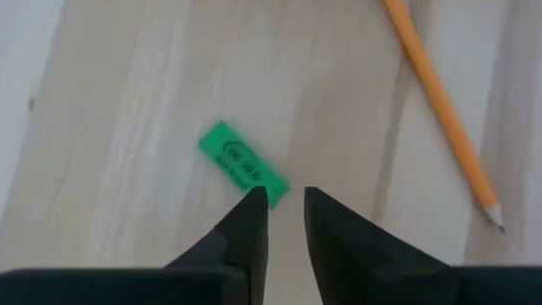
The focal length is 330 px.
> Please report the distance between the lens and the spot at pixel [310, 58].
16.6 cm
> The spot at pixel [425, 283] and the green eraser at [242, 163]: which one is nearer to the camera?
the spot at pixel [425, 283]
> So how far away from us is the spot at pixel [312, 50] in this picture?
16.6 cm
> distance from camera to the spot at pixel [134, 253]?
15.8 cm
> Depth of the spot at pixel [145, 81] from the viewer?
16.5 cm
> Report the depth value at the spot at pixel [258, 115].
16.4 cm
